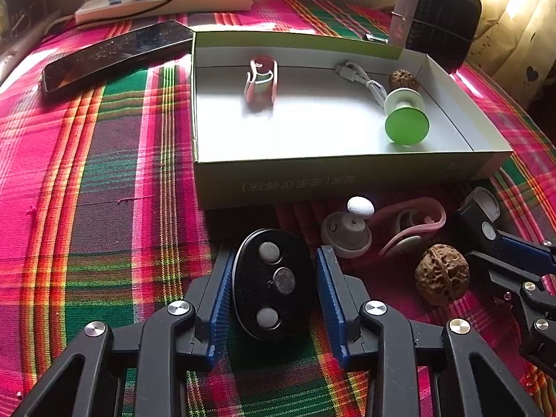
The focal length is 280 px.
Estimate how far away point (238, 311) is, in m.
0.099
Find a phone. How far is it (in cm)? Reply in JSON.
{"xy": [161, 41], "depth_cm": 23.6}
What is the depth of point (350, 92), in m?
0.233
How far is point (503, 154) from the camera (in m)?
0.171
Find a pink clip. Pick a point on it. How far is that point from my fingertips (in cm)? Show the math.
Where the fingertips would meet: pixel (275, 255), depth ~ 13.1 cm
Pink clip: pixel (264, 68), depth ~ 20.9 cm
Ahead = object depth - fingertip depth = 20.9 - 13.1 = 7.8 cm
Right of the fingertips ~ -0.9 cm
Down from the fingertips ~ -12.2 cm
Straight-line distance = sqrt(ahead**2 + right**2 + down**2) = sqrt(7.8**2 + (-0.9)**2 + (-12.2)**2) = 14.5 cm
